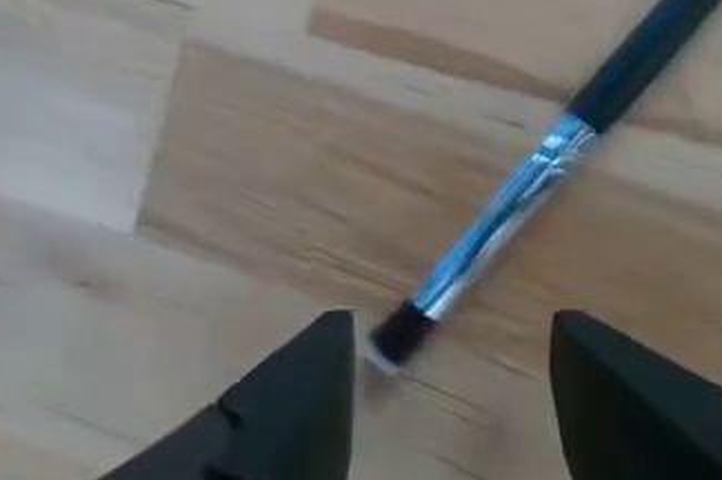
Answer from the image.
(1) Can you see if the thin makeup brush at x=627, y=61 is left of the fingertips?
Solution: No.
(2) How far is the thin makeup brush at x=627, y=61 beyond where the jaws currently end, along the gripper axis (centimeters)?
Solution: 2.4 cm in the pointing direction.
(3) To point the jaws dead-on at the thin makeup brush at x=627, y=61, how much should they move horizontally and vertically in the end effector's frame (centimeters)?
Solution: Move the gripper 2.8 cm right and 3.8 cm up.
